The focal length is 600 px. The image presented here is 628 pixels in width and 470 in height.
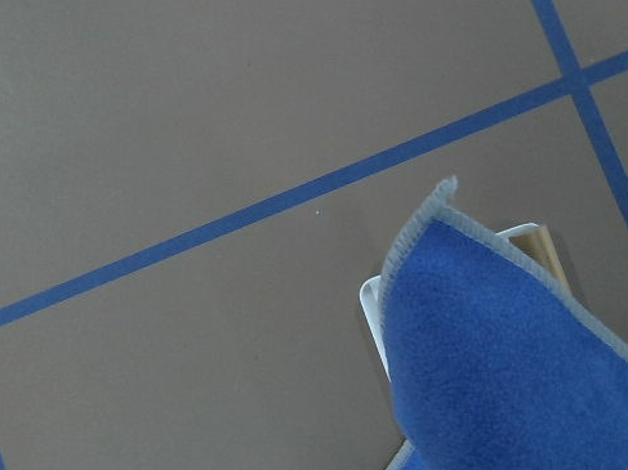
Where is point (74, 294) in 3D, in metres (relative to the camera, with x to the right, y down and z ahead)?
(-0.146, 0.036, 0.367)

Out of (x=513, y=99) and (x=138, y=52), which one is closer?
(x=513, y=99)

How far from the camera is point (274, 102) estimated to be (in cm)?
35.0

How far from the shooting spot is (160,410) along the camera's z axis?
35.9cm

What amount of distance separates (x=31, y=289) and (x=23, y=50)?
148mm

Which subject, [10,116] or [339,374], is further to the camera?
[10,116]

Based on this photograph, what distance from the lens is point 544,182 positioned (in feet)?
1.079

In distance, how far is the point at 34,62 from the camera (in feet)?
1.218

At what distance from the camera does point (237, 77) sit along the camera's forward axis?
1.159 ft

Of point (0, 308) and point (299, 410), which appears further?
point (0, 308)

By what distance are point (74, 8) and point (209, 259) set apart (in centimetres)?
17.5

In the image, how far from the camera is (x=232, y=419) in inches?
13.88

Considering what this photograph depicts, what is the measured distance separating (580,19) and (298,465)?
296mm

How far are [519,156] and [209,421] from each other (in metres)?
0.234

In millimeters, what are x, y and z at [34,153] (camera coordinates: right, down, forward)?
(-172, -50, 371)

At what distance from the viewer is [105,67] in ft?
1.196

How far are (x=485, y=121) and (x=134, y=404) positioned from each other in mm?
264

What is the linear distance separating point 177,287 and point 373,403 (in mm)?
133

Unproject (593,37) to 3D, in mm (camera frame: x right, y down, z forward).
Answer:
(152, -107, 326)

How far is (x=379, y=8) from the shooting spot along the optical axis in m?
0.342

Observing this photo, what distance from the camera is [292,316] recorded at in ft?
1.141
